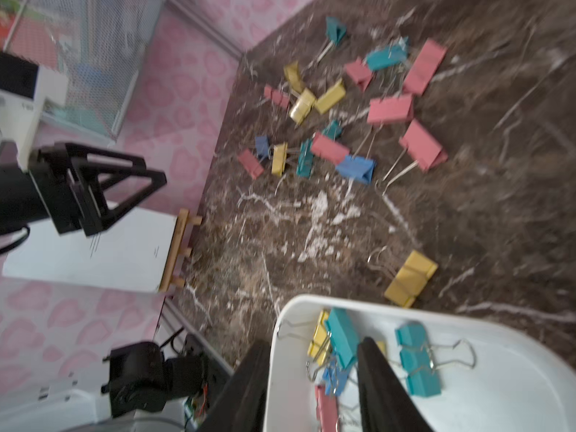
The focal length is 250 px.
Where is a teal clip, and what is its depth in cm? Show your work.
Pixel: (339, 326)
Edge pixels: (331, 342), (357, 332)
Apparent span = sqrt((357 - 331)^2 + (342 - 332)^2) = 28 px
True span: about 2.8 cm
Depth = focal length * true span / apparent span = 250 * 2.8 / 28 = 25.0 cm
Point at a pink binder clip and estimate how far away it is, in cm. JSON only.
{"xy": [432, 53], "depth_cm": 28.4}
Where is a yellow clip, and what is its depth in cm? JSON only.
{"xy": [334, 94], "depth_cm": 39.0}
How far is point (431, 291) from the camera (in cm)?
23.3
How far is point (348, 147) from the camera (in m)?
0.356
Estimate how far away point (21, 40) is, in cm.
42.8
